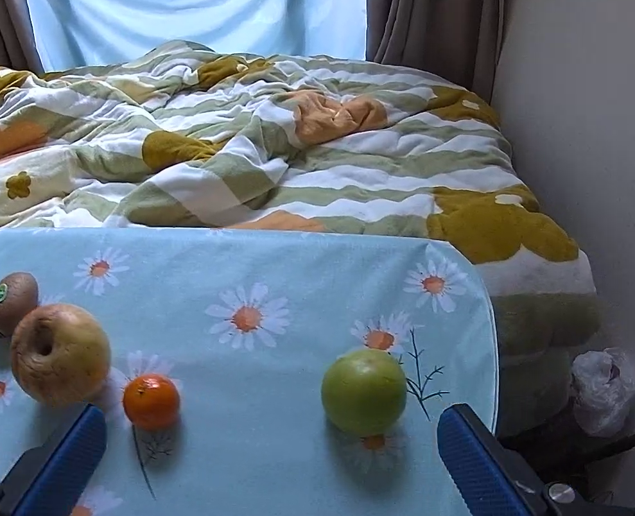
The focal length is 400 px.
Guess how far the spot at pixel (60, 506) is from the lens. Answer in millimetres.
64 millimetres from the camera.
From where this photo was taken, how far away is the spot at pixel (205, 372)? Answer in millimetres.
The depth is 257 millimetres.
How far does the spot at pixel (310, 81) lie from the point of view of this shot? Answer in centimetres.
It's about 94.5 centimetres away.
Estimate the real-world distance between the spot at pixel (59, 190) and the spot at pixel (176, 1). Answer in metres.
My estimate is 0.968 metres.
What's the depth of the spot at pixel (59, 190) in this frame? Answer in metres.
0.671 metres, roughly.
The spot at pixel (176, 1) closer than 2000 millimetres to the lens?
Yep.
